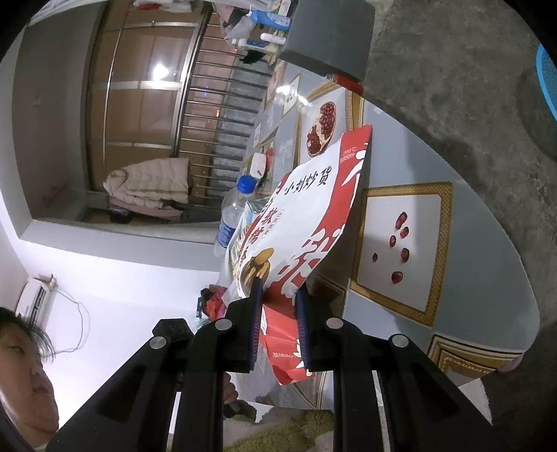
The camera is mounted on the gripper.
Q: Does the camera see the red bag seen at (307, 209) from a shorter distance than the spot at pixel (112, 98)? (Use "can't see it" if it's out of view.)
A: Yes
Q: Do you think the spot at pixel (237, 214) or the spot at pixel (212, 70) is closer to the camera? Answer in a sentence.
A: Of the spot at pixel (237, 214) and the spot at pixel (212, 70), the lower depth value goes to the spot at pixel (237, 214).
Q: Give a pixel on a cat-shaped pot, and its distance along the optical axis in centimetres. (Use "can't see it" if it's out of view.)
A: can't see it
Q: Is the spot at pixel (116, 321) or the spot at pixel (430, 206) the nearer one? Answer in a sentence.
A: Of the spot at pixel (116, 321) and the spot at pixel (430, 206), the lower depth value goes to the spot at pixel (430, 206).
